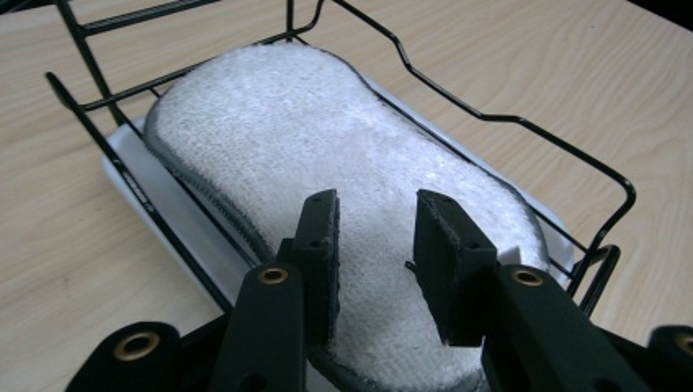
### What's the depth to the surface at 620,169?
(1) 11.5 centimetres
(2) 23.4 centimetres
(2)

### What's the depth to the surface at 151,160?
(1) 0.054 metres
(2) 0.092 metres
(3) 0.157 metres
(3)

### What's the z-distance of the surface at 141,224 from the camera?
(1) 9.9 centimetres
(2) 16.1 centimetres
(2)

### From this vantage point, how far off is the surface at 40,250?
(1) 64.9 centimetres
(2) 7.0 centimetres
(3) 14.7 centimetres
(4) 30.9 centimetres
(3)

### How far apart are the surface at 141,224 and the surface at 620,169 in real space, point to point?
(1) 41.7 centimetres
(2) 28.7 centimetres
(2)

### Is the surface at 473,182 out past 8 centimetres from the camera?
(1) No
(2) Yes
(2)

